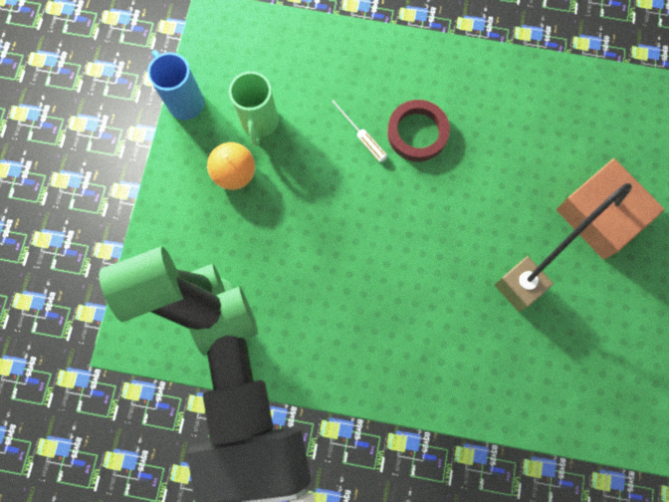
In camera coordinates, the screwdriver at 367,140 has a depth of 44.2 in.
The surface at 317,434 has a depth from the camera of 70.9 in.
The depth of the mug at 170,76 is 44.4 in.
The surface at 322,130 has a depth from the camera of 45.2 in.
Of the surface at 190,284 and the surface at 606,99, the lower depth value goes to the surface at 190,284.
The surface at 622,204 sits 40.5 in from the camera.
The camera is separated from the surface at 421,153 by 43.6 in.
